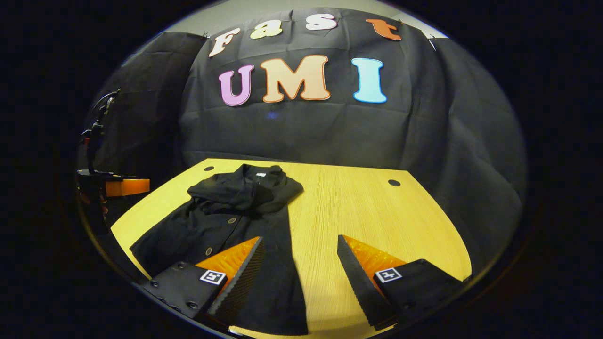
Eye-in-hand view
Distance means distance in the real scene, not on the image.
Euclidean distance the spot at x=218, y=95 to the spot at x=416, y=205 ... 117.8 cm
the spot at x=416, y=205 camera range ... 36.5 cm
more distant of the spot at x=218, y=95 / the spot at x=293, y=205 ... the spot at x=218, y=95
the spot at x=247, y=172 z-depth ... 60.5 cm
